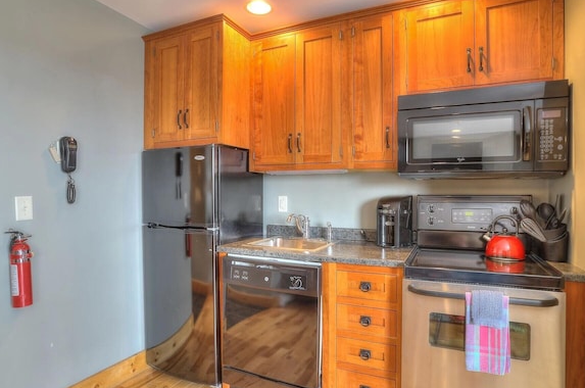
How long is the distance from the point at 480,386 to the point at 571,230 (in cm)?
89

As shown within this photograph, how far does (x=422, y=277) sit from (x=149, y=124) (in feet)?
6.91

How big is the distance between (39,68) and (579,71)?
8.96 feet

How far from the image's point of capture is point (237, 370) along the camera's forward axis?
2.00m

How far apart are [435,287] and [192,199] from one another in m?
1.51

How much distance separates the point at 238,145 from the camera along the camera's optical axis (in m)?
2.28

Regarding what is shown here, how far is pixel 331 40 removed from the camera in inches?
83.5

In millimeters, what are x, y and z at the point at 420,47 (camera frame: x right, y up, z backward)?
(750, 859, -1880)

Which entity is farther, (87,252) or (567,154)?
(87,252)

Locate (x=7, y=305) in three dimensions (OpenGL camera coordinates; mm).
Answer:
(-1431, -563, -1662)

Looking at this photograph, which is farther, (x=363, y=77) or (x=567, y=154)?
(x=363, y=77)

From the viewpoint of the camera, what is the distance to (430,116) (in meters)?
1.79

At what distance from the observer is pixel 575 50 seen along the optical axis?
1.50 metres

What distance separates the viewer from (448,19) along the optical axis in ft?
5.98

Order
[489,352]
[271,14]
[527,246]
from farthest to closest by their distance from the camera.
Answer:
[271,14]
[527,246]
[489,352]

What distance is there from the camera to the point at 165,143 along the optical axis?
237 cm

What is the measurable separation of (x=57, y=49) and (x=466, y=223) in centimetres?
258

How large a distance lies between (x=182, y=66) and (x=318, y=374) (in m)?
2.16

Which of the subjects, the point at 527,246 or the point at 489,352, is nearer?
the point at 489,352

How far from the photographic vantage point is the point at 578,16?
147 cm

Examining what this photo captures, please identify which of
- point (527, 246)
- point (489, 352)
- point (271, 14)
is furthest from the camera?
point (271, 14)

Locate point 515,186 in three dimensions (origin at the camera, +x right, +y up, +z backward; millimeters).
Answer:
(1349, 46, -1914)

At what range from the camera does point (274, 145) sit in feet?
7.58
